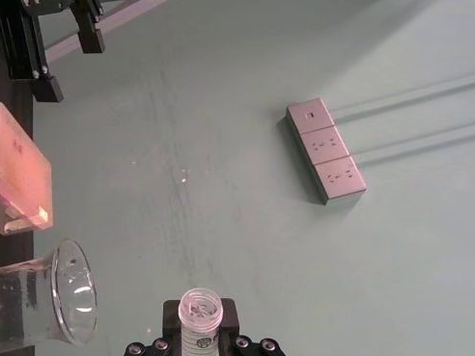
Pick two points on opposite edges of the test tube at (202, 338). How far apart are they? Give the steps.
Physical size ~ 1.4 cm
Endpoints: (181, 338), (217, 338)
Apparent size = 217 - 181 = 36 px
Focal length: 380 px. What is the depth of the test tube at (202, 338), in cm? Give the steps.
Depth = focal length * physical size / apparent size = 380 * 1.4 / 36 = 14.8 cm
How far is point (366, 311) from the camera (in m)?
0.709
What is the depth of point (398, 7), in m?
1.055
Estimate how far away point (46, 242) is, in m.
0.848
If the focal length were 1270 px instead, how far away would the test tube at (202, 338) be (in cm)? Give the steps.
Depth = focal length * physical size / apparent size = 1270 * 1.4 / 36 = 49.4 cm
